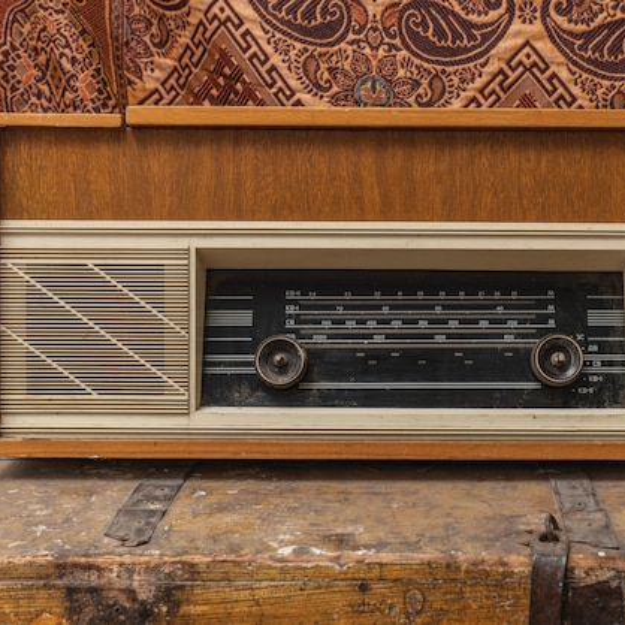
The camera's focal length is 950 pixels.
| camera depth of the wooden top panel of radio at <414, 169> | 671 millimetres |
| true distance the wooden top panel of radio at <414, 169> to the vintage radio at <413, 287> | 88 millimetres |
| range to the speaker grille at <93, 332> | 669 millimetres |
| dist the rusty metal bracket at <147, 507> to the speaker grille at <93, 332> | 133 millimetres |
